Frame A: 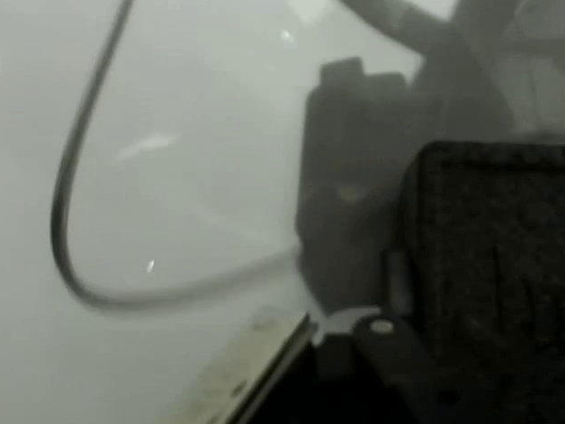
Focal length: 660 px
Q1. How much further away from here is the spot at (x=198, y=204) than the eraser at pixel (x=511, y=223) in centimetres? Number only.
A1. 3.9

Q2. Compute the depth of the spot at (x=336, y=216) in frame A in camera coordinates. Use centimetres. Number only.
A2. 17.7

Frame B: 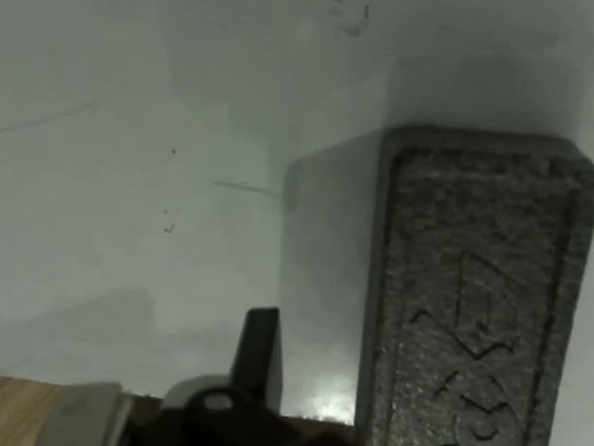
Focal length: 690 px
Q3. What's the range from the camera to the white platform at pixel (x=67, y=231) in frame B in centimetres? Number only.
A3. 20.2

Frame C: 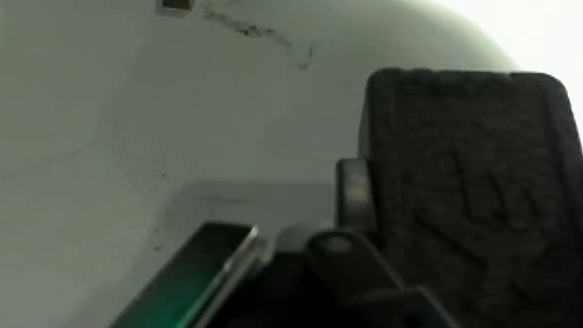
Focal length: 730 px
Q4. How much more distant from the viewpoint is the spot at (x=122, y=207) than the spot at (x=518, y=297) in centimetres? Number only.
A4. 10.5

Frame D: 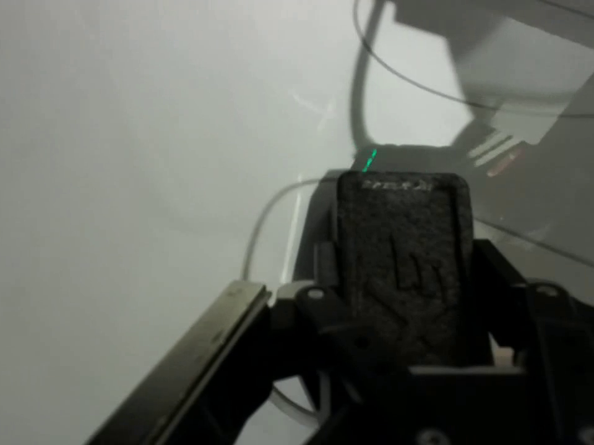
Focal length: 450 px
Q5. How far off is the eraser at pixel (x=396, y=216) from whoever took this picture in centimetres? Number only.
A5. 16.1

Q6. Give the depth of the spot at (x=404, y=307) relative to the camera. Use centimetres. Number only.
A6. 14.4

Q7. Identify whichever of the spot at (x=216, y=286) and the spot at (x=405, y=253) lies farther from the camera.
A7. spot at (x=216, y=286)

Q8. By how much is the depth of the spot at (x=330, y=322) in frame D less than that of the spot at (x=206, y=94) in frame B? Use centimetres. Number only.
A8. 8.3

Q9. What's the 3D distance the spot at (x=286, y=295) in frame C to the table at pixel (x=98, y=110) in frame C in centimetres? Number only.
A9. 14.7

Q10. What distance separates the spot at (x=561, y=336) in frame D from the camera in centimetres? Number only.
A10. 9.5

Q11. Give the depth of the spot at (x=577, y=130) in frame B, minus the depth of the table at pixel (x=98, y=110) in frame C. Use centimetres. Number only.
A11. -7.0

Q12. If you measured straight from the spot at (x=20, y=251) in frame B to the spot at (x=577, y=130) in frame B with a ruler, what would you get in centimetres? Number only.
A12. 15.9

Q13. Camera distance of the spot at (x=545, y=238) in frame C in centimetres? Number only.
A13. 14.3

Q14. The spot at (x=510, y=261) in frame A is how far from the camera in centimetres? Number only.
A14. 13.9

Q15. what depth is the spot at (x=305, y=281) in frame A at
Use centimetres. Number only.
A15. 18.0

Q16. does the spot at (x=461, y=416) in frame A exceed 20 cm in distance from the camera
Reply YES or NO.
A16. NO

